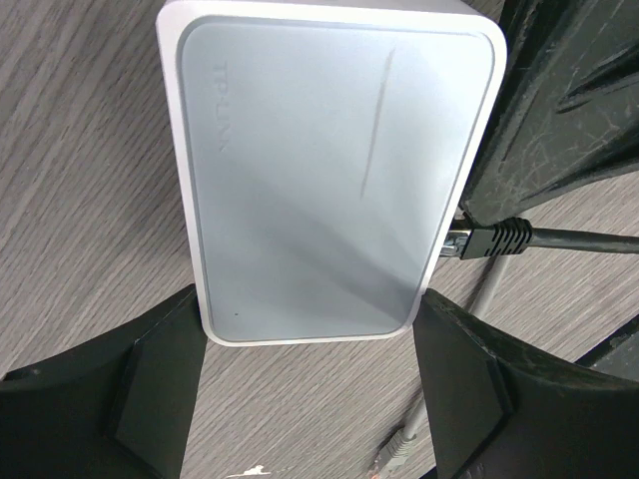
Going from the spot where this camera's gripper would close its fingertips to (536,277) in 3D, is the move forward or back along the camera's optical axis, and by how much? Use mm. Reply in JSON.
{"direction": "forward", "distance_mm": 54}

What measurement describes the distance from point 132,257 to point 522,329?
0.618 ft

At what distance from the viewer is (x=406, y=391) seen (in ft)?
0.745

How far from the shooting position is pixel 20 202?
0.457 feet

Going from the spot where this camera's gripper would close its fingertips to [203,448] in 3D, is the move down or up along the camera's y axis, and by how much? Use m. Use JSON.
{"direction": "down", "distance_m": 0.088}

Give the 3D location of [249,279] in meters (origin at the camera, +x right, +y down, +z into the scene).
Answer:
(-0.020, 0.012, 0.124)

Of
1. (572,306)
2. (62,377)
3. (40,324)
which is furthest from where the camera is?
(572,306)

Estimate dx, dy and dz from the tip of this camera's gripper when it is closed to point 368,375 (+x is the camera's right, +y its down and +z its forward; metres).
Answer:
(0.029, 0.050, 0.066)

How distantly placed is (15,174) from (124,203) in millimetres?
33

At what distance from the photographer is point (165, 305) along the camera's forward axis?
4.68 inches

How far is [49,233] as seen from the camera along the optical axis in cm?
14.7

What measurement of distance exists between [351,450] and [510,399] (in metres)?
0.195

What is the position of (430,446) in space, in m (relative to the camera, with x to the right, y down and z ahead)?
(0.067, 0.124, 0.258)

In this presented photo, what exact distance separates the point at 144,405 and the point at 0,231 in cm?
9.5

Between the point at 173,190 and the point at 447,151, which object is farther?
the point at 173,190

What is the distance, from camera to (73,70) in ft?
0.407

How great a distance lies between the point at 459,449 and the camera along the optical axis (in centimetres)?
9.9

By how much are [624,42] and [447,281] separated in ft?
0.405

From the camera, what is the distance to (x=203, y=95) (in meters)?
0.093

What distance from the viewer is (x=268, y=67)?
0.092 metres

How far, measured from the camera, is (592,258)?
8.07 inches

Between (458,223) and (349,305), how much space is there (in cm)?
4.3

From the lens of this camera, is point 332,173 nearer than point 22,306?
Yes

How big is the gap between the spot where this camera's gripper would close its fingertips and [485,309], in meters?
0.102

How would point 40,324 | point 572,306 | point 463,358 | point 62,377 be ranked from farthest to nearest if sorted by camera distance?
point 572,306 → point 40,324 → point 463,358 → point 62,377

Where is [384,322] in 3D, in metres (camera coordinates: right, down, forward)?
(0.021, 0.027, 0.141)

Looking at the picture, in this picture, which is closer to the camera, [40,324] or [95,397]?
[95,397]
